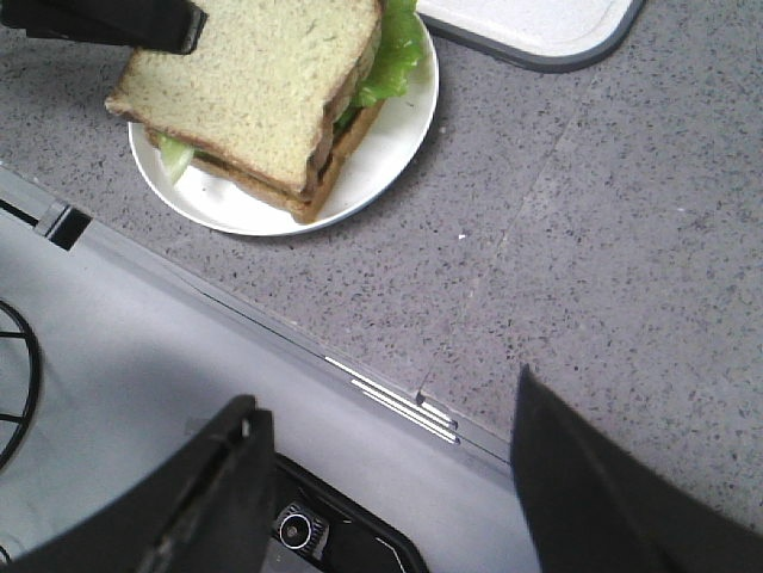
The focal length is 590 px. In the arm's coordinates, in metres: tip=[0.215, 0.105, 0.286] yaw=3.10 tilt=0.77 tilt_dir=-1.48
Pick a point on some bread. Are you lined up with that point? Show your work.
Bread: at (274, 71)
Going straight down, the gripper lands at: (467, 515)
Error right in the image ≈ -0.066 m
Error up in the image ≈ 0.185 m
Image right, in the arm's axes = (cos(yaw), sin(yaw)) = (cos(3.10), sin(3.10)) = (-0.999, 0.042)
Image up, in the arm's axes = (-sin(yaw), cos(yaw)) = (-0.042, -0.999)
Move = error right × image right + error up × image up = -0.066 × (-0.999, 0.042) + 0.185 × (-0.042, -0.999) = (0.058, -0.188) m
New position = tip + move = (0.215, 0.105) + (0.058, -0.188) = (0.273, -0.083) m
Distance to move = √(0.058² + (-0.188)²) = 0.197 m
Lined up (within 0.02 m)? 0.197 ≥ 0.02, so no
